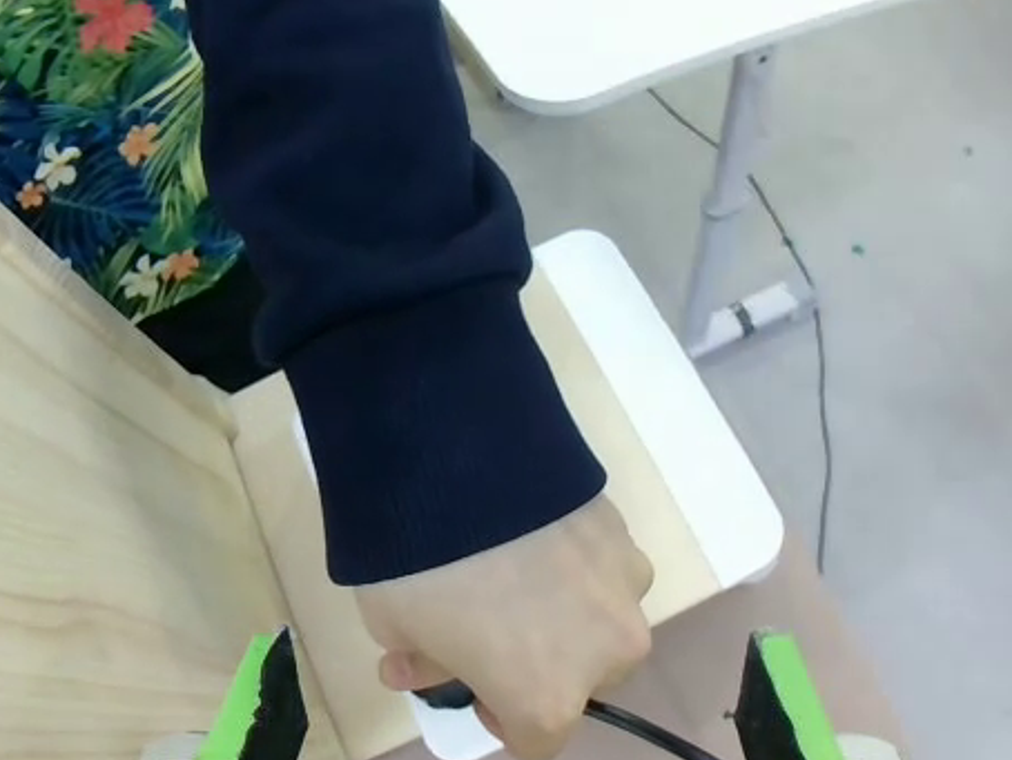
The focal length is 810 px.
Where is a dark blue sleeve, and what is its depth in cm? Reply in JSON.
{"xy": [364, 199], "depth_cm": 20.3}
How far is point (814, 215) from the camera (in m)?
1.47
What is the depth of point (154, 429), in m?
0.30
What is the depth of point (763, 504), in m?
0.36
